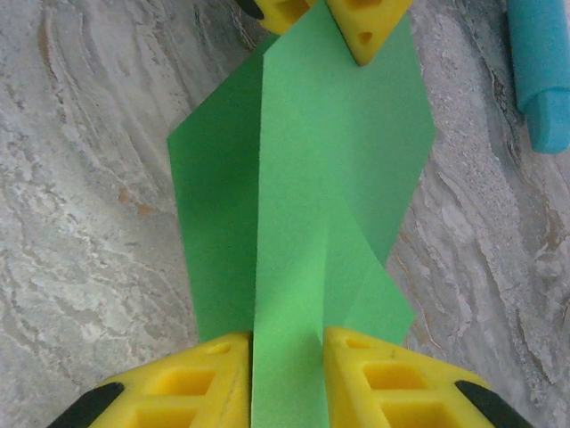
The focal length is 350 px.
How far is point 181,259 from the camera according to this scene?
11.3 cm

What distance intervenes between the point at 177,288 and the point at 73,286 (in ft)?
0.09

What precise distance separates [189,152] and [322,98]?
0.163 ft

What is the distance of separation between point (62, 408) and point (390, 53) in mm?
154

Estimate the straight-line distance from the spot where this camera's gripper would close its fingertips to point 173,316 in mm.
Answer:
39

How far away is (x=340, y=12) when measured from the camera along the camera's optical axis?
0.10m

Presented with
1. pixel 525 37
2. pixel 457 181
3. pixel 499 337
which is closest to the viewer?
pixel 499 337

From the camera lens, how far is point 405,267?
15.4cm

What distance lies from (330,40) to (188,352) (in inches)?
3.56

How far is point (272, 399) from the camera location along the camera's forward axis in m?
0.08

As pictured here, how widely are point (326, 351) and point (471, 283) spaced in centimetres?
11.5

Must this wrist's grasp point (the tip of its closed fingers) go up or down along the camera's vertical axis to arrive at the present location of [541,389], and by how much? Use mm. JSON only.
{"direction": "down", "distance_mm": 51}

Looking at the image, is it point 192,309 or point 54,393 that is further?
point 192,309

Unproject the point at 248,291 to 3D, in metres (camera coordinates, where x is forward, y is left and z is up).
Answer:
(0.102, 0.011, -0.023)

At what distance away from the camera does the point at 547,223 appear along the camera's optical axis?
0.704 ft

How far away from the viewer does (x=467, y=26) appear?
242 mm

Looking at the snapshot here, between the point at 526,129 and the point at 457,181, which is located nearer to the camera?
the point at 457,181

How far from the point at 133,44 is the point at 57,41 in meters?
0.02

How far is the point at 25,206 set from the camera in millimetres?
98

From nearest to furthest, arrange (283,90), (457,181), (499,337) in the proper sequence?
(283,90) → (499,337) → (457,181)

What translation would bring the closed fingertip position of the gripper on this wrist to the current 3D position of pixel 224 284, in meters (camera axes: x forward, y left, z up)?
(0.012, 0.020, 0.014)

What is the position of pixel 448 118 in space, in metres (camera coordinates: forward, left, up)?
(0.200, -0.094, 0.056)

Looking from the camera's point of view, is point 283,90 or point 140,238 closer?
point 283,90

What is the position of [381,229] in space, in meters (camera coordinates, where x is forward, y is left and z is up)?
(0.137, -0.038, -0.006)

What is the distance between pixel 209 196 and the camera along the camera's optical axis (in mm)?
112

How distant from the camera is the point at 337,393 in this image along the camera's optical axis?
7.3cm

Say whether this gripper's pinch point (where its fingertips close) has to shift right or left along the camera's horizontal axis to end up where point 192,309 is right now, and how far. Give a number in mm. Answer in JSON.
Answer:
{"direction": "left", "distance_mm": 31}
